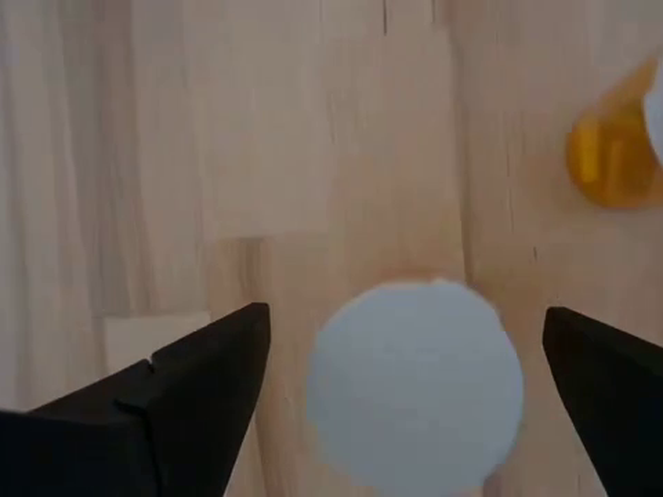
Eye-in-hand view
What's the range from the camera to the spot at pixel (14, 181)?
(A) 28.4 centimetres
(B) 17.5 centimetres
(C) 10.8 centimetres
B
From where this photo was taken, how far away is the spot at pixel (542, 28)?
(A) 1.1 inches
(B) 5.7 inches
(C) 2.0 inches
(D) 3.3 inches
B
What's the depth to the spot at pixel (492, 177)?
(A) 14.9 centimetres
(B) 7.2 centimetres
A
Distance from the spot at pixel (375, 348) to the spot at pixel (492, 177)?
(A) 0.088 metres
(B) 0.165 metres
A
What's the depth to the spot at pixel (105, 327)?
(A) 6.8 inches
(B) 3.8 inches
A
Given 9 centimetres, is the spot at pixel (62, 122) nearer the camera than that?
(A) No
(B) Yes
A
